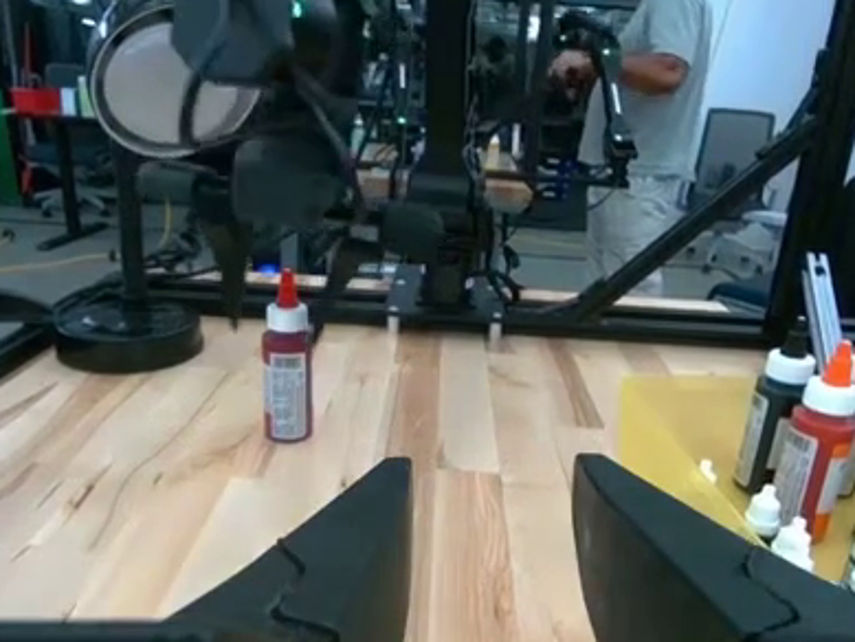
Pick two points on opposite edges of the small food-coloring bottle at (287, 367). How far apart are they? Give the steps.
Physical span: about 12.2 cm
Opposite edges: (287, 269), (287, 443)
Span in the image = 443 - 269 = 174 px
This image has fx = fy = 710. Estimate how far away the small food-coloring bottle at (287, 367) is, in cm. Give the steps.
Depth = focal length * physical span / span in the image = 710 * 12.2 / 174 = 49.8 cm
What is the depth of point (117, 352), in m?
0.60
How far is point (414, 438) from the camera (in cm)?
52.6
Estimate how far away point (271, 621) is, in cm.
6.0
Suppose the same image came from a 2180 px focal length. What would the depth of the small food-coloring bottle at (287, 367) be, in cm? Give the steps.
Depth = focal length * physical span / span in the image = 2180 * 12.2 / 174 = 152.9 cm
